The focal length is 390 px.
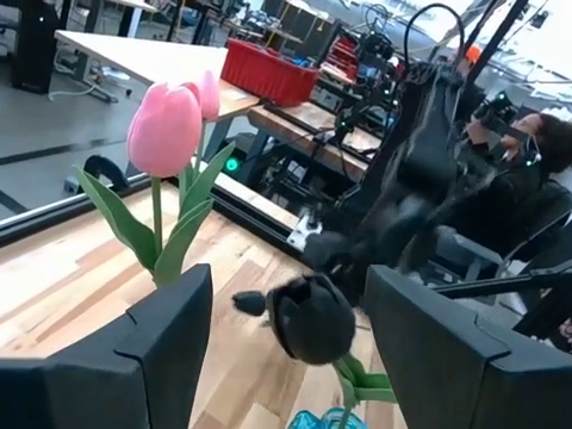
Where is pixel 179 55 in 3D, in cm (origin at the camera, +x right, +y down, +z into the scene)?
(-57.4, -85.4, 203.4)

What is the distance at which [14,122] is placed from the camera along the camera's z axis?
93.09 inches

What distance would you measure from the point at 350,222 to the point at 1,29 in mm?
3846

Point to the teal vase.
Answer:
(325, 421)

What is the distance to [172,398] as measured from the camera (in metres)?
0.071

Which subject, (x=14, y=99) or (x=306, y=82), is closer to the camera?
(x=306, y=82)

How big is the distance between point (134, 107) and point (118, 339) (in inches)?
149.87

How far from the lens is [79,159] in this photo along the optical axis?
92.35 inches

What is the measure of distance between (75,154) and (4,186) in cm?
60.6

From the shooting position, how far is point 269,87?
193.8 centimetres

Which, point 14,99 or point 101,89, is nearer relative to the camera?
point 14,99

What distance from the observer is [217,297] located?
1.844ft

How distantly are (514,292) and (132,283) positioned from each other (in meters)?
0.610

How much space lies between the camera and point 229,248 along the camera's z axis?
683 mm

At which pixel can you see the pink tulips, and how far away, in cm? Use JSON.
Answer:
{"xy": [163, 125], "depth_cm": 17.0}

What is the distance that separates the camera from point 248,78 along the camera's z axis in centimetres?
195.8

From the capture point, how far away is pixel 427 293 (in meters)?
0.088

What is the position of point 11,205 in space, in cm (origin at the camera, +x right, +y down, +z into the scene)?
(-130.6, -4.3, 173.4)

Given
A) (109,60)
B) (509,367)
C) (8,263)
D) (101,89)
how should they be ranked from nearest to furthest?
(509,367), (8,263), (109,60), (101,89)
